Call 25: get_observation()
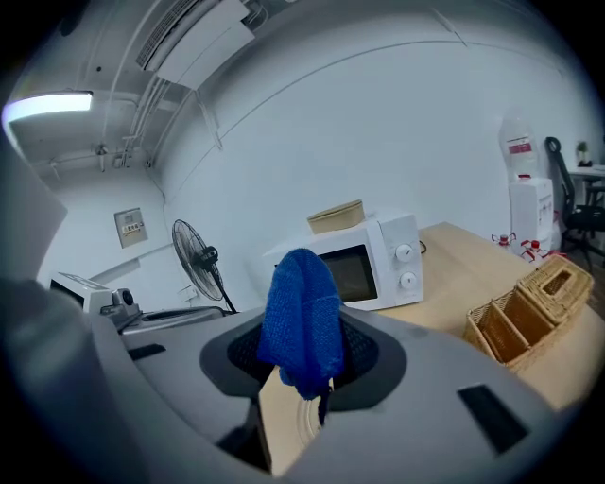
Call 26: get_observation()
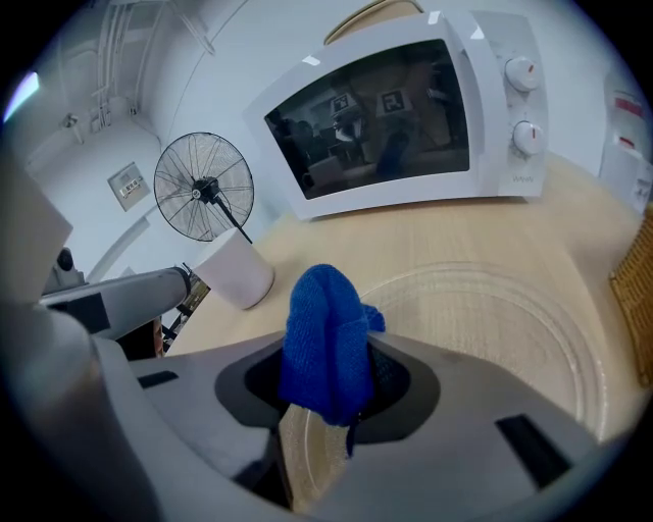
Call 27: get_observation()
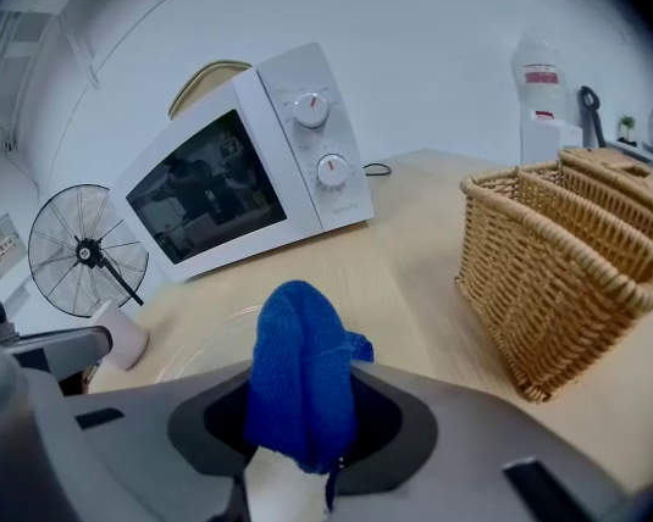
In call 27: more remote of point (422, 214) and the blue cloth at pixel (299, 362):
Point (422, 214).
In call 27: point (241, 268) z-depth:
30.9 cm.
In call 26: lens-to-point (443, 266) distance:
13.2 cm.
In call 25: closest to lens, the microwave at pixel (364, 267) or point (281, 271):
Point (281, 271).
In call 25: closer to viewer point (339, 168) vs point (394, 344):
Point (394, 344).
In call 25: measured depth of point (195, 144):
135.1 cm.
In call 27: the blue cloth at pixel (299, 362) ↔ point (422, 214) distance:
27.7 cm.
